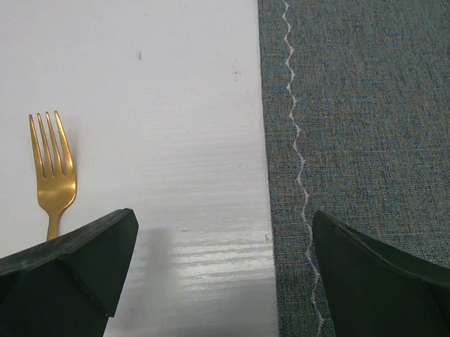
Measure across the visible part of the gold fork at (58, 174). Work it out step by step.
Actual size ≈ 2.5 cm
Opposite edges: (36, 177), (74, 173)
Apparent size = √((74 − 36)² + (177 − 173)²) = 38 px
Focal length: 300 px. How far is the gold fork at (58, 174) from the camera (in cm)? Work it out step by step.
Depth = focal length × actual size ÷ apparent size = 300 × 2.5 ÷ 38 = 19.7 cm
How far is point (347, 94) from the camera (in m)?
0.213
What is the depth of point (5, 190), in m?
0.200
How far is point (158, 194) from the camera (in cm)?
19.5
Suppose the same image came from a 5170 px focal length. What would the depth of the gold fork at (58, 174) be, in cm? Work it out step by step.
Depth = focal length × actual size ÷ apparent size = 5170 × 2.5 ÷ 38 = 340.1 cm
